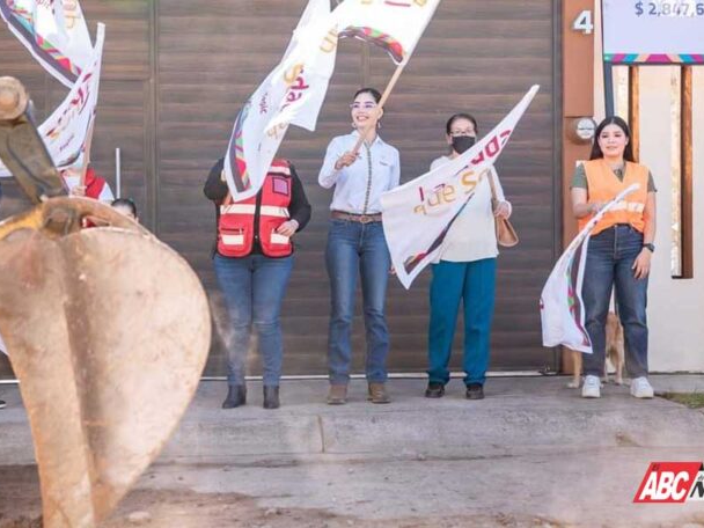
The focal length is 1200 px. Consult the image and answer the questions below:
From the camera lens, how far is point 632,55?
9340 millimetres

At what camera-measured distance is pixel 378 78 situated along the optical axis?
9.66 metres

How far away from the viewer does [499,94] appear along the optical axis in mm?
9731

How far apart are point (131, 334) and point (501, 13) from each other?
736 cm

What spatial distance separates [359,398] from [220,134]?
2514mm

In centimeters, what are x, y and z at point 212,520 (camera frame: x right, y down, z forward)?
(-63, 116, 542)

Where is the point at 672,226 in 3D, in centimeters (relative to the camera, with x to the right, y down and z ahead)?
(267, -31, 1003)

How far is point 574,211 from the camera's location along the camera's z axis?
27.4 ft

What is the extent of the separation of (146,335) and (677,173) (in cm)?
789

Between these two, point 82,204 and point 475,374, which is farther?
point 475,374

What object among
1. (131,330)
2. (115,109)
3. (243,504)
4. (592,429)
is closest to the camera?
(131,330)

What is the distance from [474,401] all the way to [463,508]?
100 inches

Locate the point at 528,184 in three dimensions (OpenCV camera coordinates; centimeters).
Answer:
(144, -65, 976)

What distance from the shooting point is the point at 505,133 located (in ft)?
25.6

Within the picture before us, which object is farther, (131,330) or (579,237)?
(579,237)

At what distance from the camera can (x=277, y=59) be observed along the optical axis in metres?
9.57

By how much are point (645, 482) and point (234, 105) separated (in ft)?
15.7

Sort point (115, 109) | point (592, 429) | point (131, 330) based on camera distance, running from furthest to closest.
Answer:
point (115, 109)
point (592, 429)
point (131, 330)

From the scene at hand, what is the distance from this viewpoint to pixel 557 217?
32.1 feet

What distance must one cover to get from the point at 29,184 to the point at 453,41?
7082mm

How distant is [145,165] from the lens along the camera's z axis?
9452mm

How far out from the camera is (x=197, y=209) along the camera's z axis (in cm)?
950

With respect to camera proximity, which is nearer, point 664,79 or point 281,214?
point 281,214
